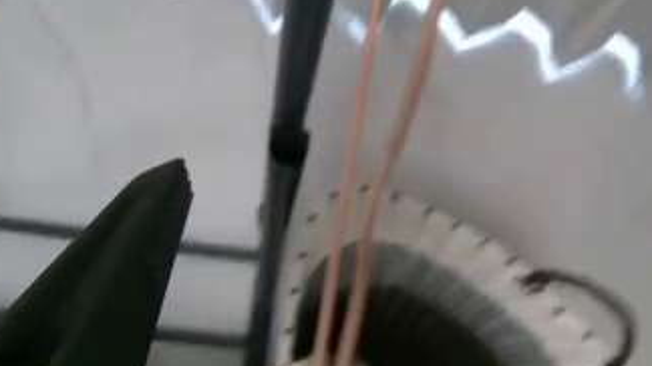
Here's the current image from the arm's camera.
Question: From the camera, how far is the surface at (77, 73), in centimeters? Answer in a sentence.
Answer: The surface at (77, 73) appears at a camera distance of 119.3 centimeters.

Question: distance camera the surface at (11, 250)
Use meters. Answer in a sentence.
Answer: The estimated depth of the surface at (11, 250) from the camera is 1.086 meters.

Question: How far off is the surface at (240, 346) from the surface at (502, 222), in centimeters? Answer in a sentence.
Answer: The Euclidean distance from the surface at (502, 222) to the surface at (240, 346) measures 52.8 centimeters.

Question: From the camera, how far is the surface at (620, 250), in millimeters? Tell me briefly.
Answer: The surface at (620, 250) is at a depth of 1217 millimeters.

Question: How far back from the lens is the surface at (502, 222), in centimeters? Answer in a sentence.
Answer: The z-distance from the camera to the surface at (502, 222) is 121.2 centimeters.

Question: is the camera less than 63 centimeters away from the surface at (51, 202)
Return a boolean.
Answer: False

